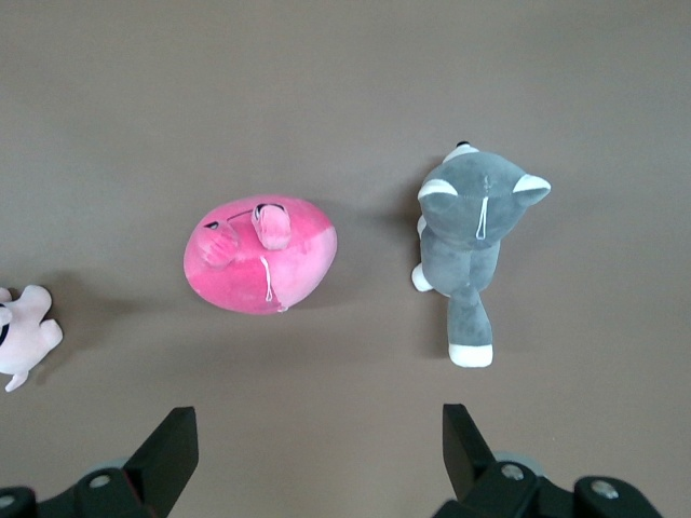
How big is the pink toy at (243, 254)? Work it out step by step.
Physical span ≈ 17.7 cm
Endpoints: (185, 254), (334, 254)
Apparent span = 334 − 185 = 149 px
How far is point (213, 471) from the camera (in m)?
0.634
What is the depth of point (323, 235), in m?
0.508
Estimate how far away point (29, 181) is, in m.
0.594
